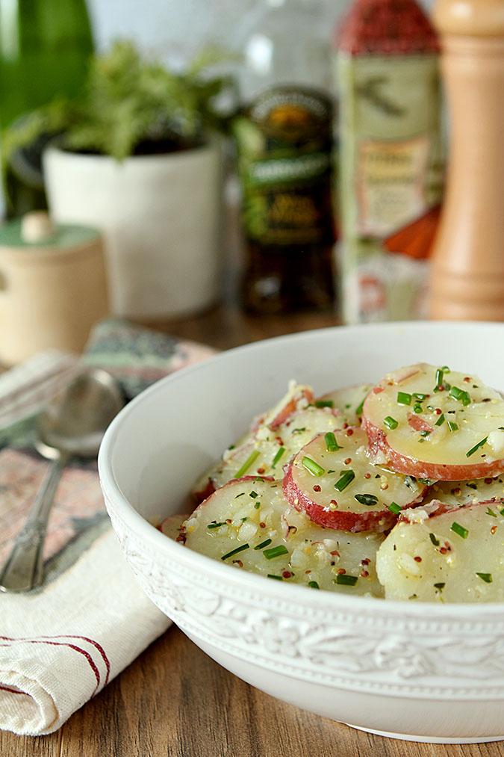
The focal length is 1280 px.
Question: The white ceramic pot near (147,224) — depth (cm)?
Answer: 72.0

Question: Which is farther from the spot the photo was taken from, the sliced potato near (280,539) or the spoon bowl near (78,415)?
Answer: spoon bowl

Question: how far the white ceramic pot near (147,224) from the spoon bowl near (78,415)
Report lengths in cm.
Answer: 16.0

